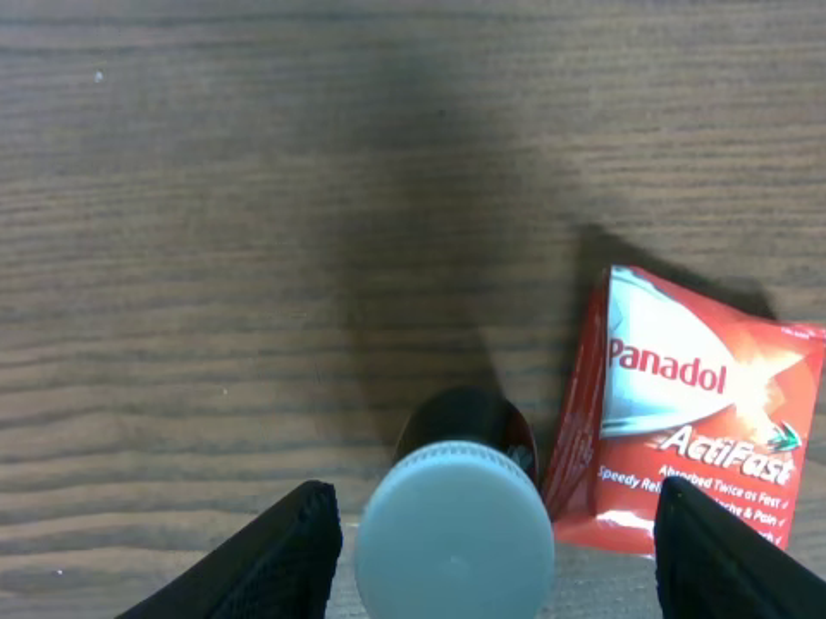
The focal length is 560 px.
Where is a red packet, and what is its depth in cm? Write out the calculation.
Pixel: (694, 379)
Opposite edges: (567, 396), (804, 455)
Span in pixels = √((804 − 567)² + (455 − 396)²) = 244 px
Actual span ≈ 7.0 cm
Depth = focal length × actual span / span in pixels = 560 × 7.0 / 244 = 16.1 cm
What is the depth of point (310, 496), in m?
0.09
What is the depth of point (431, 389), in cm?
19.3
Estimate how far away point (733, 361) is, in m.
0.16
